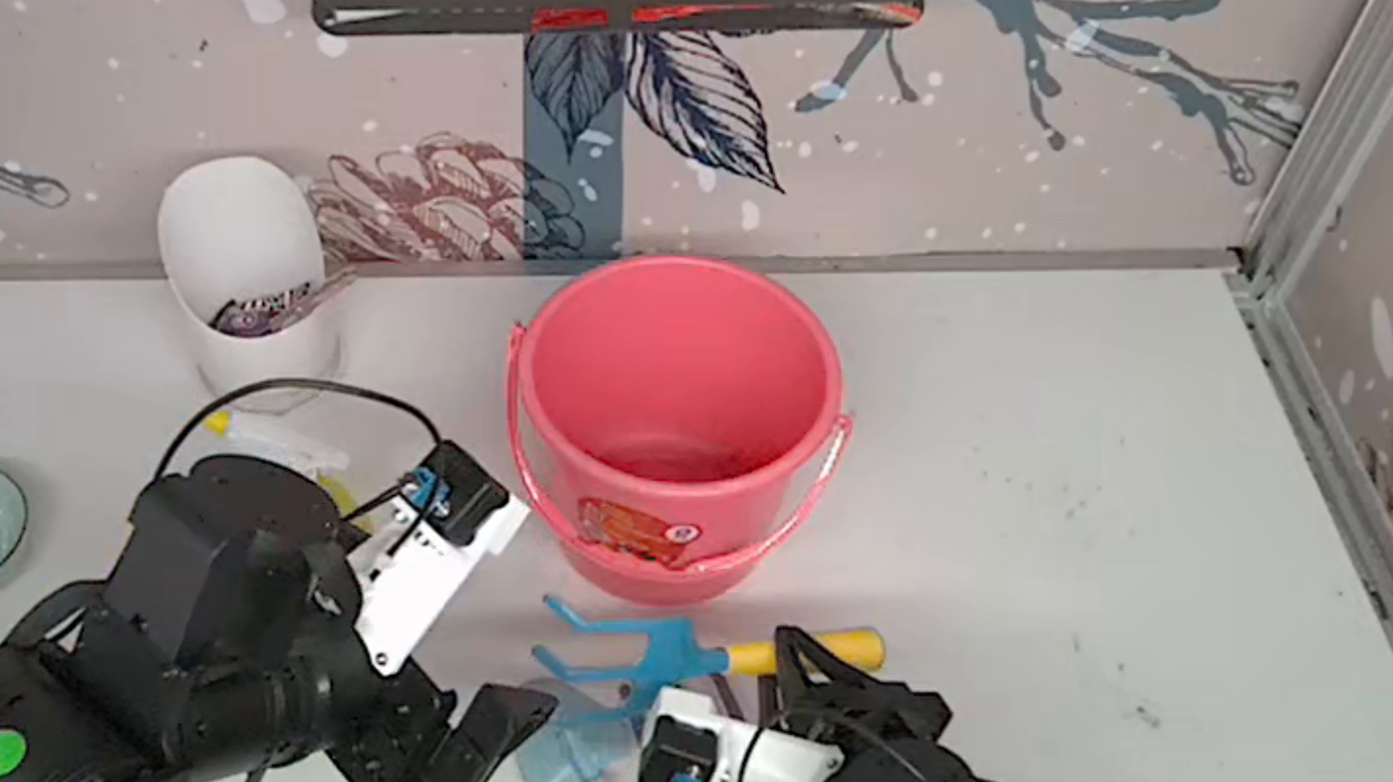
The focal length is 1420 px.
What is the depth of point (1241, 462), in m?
1.096
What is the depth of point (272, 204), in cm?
106.7
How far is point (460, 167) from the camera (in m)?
1.221
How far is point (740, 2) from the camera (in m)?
0.915
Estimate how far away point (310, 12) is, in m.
0.929
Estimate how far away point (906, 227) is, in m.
1.266
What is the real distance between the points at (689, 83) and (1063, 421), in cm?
40.8
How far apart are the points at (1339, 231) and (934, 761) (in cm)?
84.7
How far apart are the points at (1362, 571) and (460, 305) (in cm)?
73.4
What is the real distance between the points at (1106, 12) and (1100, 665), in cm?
51.5
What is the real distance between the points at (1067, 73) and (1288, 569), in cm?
43.0
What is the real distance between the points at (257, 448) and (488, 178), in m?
0.416
